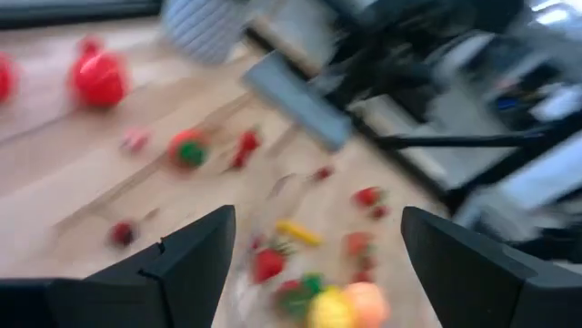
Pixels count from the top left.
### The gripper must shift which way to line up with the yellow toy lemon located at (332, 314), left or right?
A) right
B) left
A

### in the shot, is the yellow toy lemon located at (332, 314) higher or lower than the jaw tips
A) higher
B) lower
B

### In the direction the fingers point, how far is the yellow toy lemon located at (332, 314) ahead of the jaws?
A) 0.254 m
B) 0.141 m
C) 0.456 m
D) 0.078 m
B

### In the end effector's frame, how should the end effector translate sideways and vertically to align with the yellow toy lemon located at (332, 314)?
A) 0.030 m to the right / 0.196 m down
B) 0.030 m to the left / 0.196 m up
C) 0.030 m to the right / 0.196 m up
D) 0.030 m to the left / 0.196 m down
A

